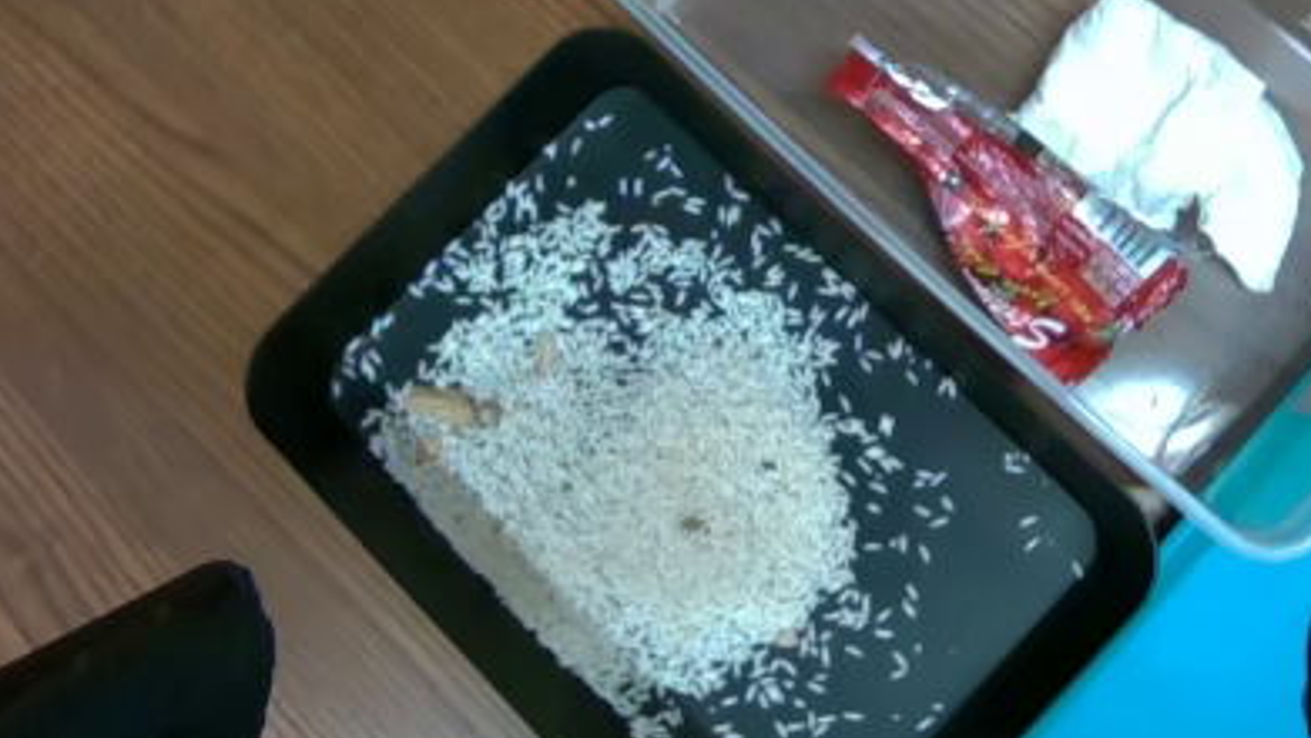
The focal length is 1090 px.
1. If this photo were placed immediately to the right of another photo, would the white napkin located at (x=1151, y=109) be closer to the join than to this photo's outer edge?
No.
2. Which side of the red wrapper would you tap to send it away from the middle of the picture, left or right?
Left.
